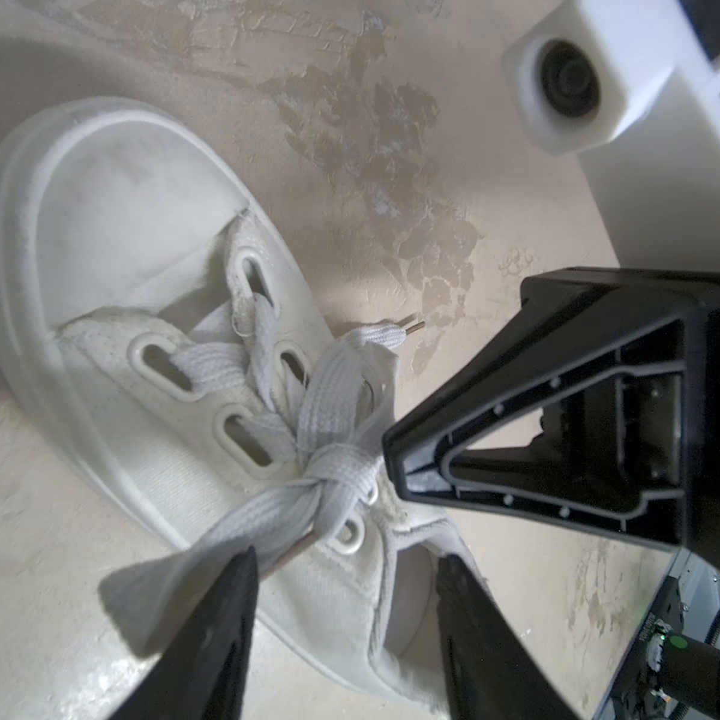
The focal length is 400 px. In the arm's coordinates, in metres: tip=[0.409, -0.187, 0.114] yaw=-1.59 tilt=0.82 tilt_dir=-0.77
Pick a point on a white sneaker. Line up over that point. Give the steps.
White sneaker: at (136, 273)
Going straight down, the gripper lands at: (297, 552)
Offset right in the picture ≈ -0.038 m
Offset up in the picture ≈ 0.072 m
Picture right, in the arm's axes = (cos(yaw), sin(yaw)) = (cos(-1.59), sin(-1.59)) = (-0.019, -1.000)
Picture up, in the arm's axes = (-sin(yaw), cos(yaw)) = (1.000, -0.019)
Move = offset right * picture right + offset up * picture up = -0.038 * (-0.019, -1.000) + 0.072 * (1.000, -0.019) = (0.073, 0.037) m
New position = tip + move = (0.409, -0.187) + (0.073, 0.037) = (0.482, -0.150) m
Length of the move = sqrt(0.073^2 + 0.037^2) = 0.082 m
Lined up to begin with (within 0.02 m)? 0.082 >= 0.02, so no
